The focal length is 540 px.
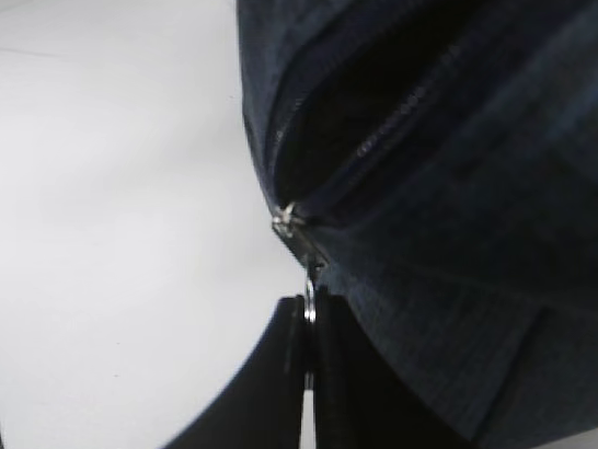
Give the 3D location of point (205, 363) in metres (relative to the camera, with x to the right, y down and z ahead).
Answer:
(-0.034, 0.050, 0.196)

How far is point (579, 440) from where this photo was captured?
0.569ft

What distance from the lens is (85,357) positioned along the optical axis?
200 mm

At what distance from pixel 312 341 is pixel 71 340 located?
0.439 ft

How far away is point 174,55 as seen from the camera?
0.28m

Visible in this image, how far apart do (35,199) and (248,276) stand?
0.10 meters

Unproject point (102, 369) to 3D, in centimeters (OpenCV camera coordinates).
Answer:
(-7.1, 5.2, 19.8)

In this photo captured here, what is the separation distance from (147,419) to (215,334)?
1.42 inches

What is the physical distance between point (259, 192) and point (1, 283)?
10.7cm

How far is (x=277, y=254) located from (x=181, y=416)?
6.9 cm

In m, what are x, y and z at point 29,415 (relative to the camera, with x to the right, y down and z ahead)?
(-0.093, 0.066, 0.191)

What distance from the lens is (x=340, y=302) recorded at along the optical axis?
0.11 m

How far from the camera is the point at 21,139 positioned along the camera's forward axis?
256mm

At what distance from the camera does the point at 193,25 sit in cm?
29.2

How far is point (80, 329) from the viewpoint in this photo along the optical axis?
20.6 cm

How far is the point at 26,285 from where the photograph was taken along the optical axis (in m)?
0.22

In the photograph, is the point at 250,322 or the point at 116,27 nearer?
the point at 250,322

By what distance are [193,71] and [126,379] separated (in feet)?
0.51

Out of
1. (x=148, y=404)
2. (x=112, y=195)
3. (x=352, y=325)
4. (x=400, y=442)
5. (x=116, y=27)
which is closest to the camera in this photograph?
(x=400, y=442)

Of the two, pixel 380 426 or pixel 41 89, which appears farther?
pixel 41 89

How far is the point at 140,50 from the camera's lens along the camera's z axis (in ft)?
0.93

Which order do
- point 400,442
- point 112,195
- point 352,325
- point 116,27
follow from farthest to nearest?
point 116,27
point 112,195
point 352,325
point 400,442
